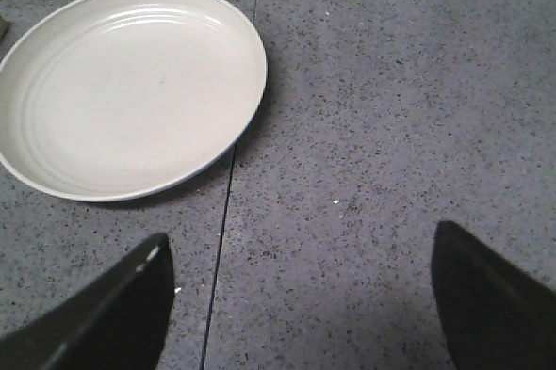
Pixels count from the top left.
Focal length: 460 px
how far do I still have to push forward to be even with the plate @ x=135, y=85
~254 millimeters

Which way should I jog the tool to line it up with the plate @ x=135, y=85, left or right?
left

